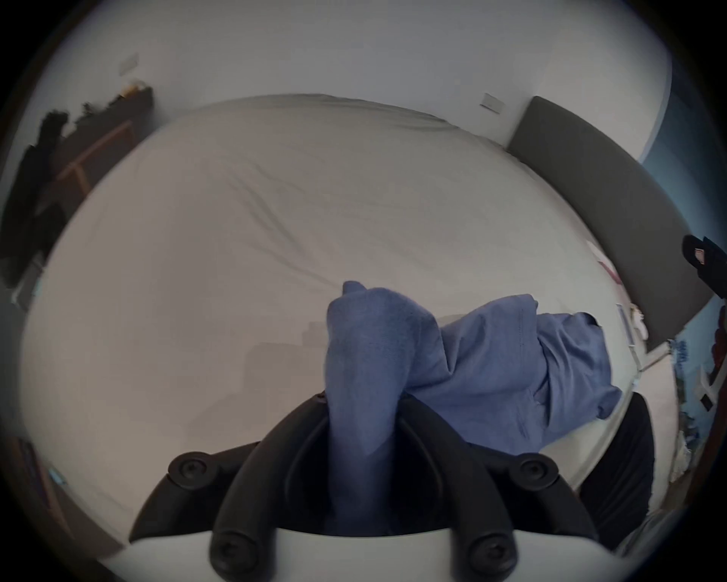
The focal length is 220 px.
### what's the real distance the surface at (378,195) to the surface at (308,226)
~13.0 centimeters

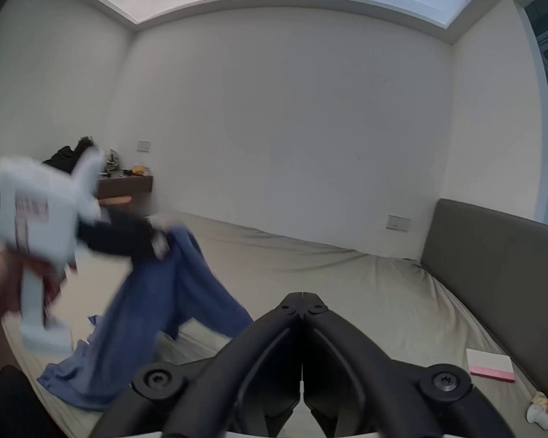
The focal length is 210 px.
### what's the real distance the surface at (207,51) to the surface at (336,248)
~187.6 centimeters

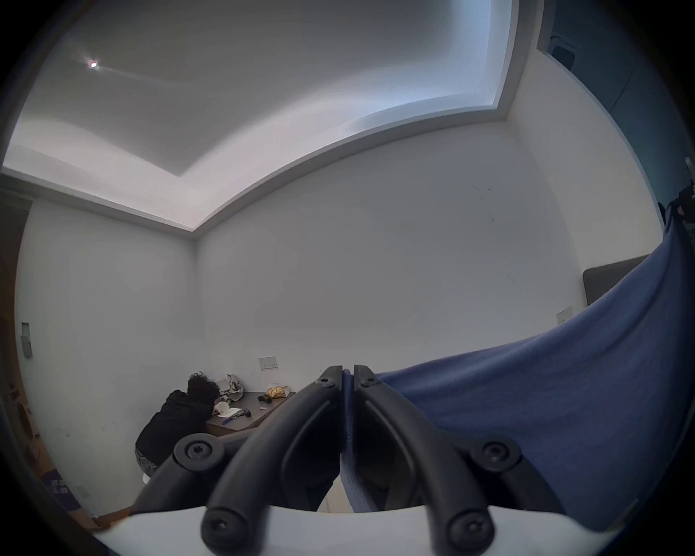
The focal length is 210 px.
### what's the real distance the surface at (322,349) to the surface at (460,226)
~119.9 centimeters

